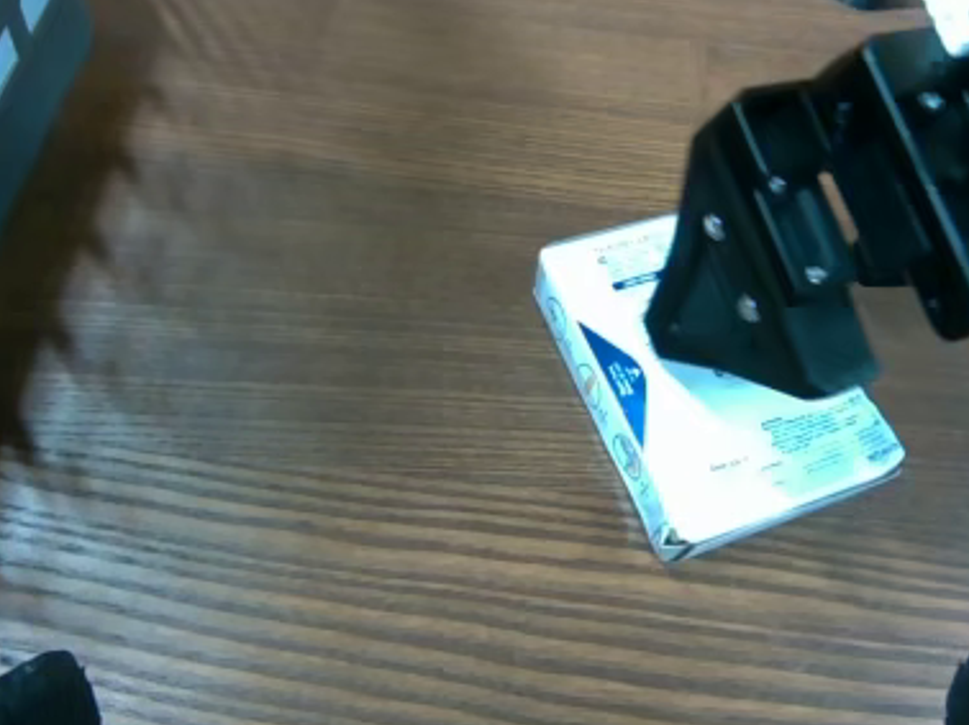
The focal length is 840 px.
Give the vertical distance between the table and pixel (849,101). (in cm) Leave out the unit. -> 12.4
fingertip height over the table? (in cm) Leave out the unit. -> 14.1
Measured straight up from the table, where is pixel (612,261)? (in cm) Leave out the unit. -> 2.5
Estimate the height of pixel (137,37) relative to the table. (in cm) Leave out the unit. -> 0.0
